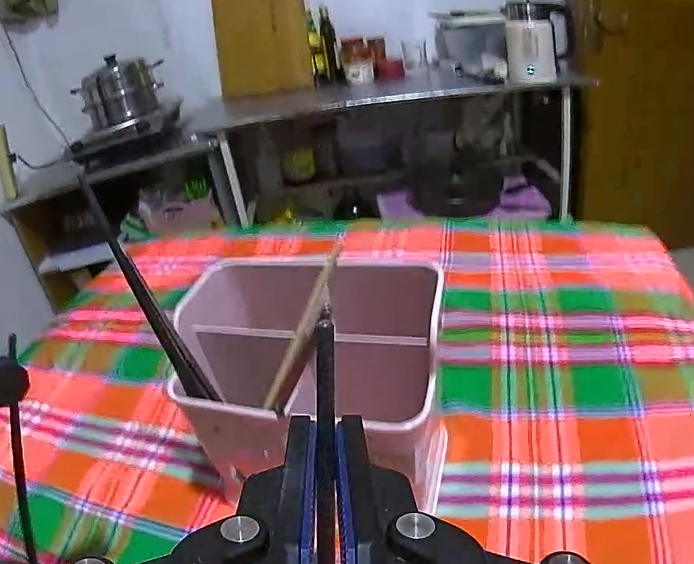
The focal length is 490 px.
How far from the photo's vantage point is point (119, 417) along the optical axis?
389mm

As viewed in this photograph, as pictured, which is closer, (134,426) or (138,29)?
(134,426)

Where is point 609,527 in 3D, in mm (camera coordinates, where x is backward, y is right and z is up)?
(-245, 166, -149)

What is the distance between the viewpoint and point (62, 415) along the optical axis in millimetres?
396

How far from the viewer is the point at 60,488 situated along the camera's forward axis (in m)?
0.324

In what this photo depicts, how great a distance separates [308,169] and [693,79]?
4.786 ft

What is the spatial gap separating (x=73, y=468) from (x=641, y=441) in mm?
445

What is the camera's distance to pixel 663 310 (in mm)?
391

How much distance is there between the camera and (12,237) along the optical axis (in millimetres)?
1285

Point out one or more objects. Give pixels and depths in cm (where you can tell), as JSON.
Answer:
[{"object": "pink divided utensil holder", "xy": [387, 403], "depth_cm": 27.2}, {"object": "wooden chopstick", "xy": [304, 332]}]

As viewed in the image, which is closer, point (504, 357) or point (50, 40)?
point (504, 357)

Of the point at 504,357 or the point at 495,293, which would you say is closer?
the point at 504,357

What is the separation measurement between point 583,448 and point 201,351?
10.47 inches

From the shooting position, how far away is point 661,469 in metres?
0.265

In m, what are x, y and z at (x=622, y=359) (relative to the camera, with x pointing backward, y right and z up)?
(-0.356, 0.229, -0.061)

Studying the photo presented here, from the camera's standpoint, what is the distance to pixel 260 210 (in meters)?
1.696

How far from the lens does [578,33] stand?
1.236m

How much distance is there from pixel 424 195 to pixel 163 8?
1113 mm
